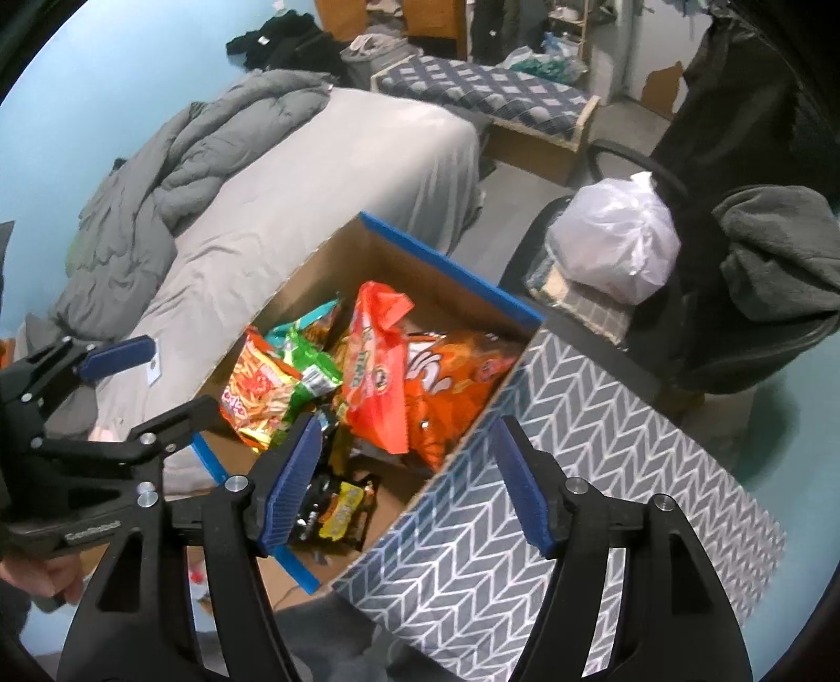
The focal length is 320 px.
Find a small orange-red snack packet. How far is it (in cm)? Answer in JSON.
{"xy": [377, 347], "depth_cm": 25.6}
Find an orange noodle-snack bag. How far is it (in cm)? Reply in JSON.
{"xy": [261, 384], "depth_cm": 24.0}
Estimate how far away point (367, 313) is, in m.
0.260
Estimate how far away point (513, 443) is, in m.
0.105
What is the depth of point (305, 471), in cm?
10.5
